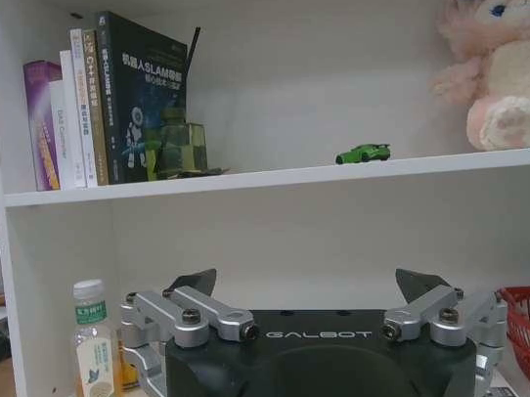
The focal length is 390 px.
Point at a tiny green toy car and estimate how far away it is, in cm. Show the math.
Pixel: (363, 154)
Edges: (336, 156), (390, 150)
Apparent span = √((390 - 336)² + (156 - 150)²) = 54 px
Physical span ≈ 7.6 cm
Depth = focal length · physical span / apparent span = 390 · 7.6 / 54 = 54.9 cm
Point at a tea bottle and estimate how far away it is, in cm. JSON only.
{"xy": [95, 349], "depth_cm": 55.0}
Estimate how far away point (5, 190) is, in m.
0.555
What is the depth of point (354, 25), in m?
0.675
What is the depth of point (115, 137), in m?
0.572
